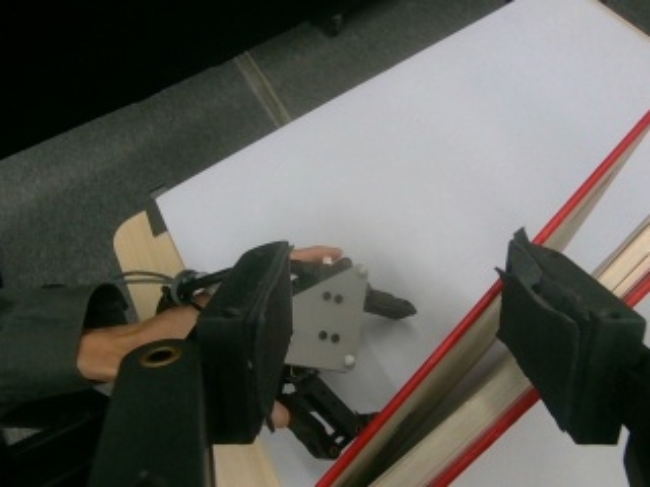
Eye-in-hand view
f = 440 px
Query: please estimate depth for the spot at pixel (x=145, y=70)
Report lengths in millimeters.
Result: About 1283 mm
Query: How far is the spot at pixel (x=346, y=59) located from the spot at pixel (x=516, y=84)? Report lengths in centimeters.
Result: About 103 cm
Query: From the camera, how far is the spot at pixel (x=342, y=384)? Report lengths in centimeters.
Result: About 34 cm
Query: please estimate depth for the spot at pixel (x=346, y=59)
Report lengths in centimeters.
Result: About 136 cm
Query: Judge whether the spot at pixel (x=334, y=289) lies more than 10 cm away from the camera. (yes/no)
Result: Yes
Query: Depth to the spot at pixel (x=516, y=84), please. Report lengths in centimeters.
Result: About 43 cm
